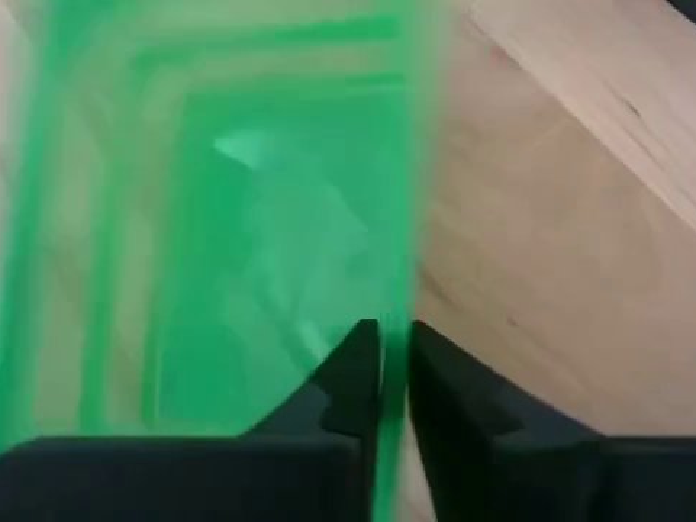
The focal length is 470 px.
<question>The point at x=405, y=219 is how far from the camera, in meters?</question>
<answer>0.153 m.</answer>
<question>What depth does the camera see the point at x=422, y=76 at, in meters?</question>
<answer>0.161 m.</answer>
<question>Depth to the point at x=108, y=248, please. I need it in meters.</question>
<answer>0.185 m.</answer>
<question>What's the distance to the point at x=456, y=463 from the camera position, in meters?</question>
<answer>0.071 m.</answer>
